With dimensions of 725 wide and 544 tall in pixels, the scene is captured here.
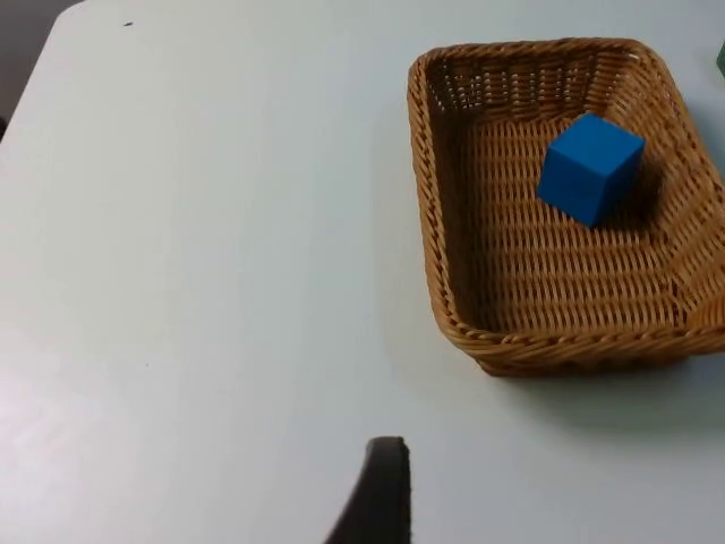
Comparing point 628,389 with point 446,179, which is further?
point 446,179

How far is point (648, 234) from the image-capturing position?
514mm

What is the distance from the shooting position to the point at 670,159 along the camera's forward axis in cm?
50.9

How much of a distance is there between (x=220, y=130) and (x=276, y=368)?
260 millimetres

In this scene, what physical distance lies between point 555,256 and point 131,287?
12.34 inches

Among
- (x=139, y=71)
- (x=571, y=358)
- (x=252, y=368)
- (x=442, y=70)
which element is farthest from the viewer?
(x=139, y=71)

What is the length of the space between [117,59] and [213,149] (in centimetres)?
18.0

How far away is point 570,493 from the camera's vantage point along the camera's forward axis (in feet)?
1.349

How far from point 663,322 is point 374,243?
0.212 meters

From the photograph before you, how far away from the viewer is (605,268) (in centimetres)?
49.8

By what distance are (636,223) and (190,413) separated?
34.7cm

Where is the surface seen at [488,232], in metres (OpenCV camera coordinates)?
(0.092, -0.039, 0.524)

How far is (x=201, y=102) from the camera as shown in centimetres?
65.3

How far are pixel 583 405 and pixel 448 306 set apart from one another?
0.369 feet

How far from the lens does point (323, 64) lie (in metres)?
0.683

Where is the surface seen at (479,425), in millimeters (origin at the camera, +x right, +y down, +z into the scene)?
(71, 89, 440)

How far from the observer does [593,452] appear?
42.6 cm

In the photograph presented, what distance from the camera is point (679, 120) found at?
0.509 m

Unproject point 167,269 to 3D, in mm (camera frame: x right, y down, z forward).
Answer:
(-152, -12, 530)

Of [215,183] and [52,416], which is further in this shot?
[215,183]

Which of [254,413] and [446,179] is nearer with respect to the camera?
[254,413]

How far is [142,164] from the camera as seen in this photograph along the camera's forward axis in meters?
0.604

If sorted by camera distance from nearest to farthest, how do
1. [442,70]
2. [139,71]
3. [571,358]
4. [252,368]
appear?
1. [571,358]
2. [252,368]
3. [442,70]
4. [139,71]
